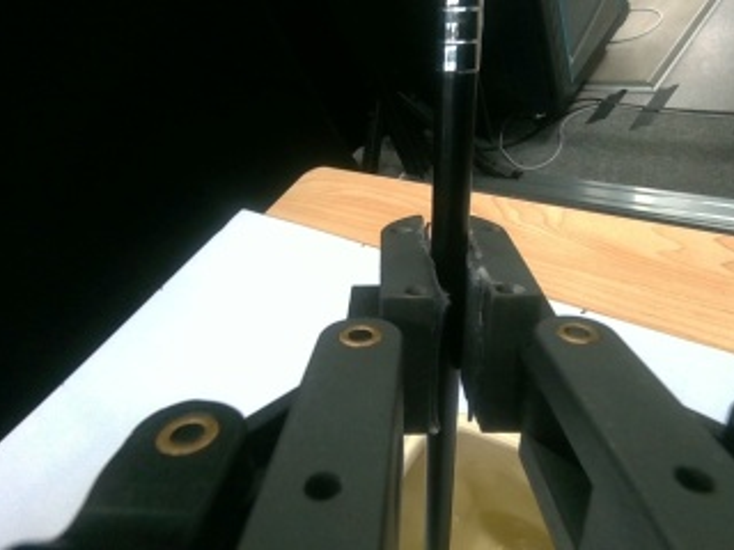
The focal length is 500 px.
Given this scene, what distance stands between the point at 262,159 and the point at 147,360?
0.559 meters

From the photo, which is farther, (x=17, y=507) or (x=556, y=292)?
(x=17, y=507)

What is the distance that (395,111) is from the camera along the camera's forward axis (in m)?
1.518

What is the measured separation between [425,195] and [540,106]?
1278 mm

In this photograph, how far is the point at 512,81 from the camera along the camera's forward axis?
4.985 ft

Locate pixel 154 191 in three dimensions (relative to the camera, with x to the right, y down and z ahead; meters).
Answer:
(-0.324, -0.129, 0.789)

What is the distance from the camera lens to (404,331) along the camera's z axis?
0.082 meters

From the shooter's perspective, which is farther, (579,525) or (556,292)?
(556,292)

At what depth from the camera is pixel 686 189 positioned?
1.202m

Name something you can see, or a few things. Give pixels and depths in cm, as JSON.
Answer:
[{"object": "pen", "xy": [453, 138], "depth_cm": 8.6}]

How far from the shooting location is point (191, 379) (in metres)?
0.420

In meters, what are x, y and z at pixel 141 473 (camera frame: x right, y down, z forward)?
(-0.024, 0.022, 0.056)

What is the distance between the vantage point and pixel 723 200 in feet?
3.708

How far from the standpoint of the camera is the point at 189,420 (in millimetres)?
64

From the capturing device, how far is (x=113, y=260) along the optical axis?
74.9 cm

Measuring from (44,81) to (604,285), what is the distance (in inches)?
28.12

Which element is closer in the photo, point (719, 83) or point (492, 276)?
point (492, 276)

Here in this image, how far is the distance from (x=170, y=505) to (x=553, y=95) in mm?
1663
